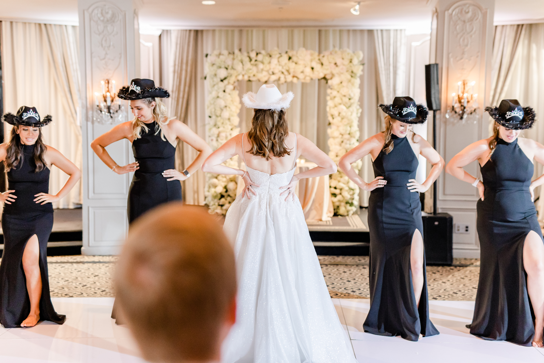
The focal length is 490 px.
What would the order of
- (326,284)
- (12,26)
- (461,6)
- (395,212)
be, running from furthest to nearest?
(12,26), (461,6), (326,284), (395,212)

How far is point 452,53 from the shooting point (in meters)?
6.06

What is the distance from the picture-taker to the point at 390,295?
12.3 ft

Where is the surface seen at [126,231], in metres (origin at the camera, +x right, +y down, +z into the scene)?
(-1.89, 0.64, 6.40)

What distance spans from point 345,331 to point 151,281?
332 centimetres

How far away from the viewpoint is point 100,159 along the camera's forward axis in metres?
6.21

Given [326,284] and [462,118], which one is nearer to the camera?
[326,284]

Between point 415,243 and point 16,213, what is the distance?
311 cm

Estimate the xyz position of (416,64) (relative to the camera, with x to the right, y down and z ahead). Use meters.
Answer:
(2.59, -2.09, 8.80)

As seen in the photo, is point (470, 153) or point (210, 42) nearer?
point (470, 153)

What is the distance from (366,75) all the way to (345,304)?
213 inches

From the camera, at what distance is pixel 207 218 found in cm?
78

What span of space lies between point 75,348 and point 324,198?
4.72 m

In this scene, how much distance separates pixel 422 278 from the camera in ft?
12.1

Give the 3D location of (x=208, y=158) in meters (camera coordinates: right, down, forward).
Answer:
(-0.44, -0.16, 3.43)

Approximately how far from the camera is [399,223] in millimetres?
3730

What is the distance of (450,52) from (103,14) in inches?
170

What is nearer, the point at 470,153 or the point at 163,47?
the point at 470,153

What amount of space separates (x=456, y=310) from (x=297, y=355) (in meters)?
2.05

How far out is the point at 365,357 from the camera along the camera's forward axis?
3.41 m

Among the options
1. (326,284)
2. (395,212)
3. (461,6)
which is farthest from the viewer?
(461,6)

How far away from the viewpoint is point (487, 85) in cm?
605

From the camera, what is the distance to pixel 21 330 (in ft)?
12.7
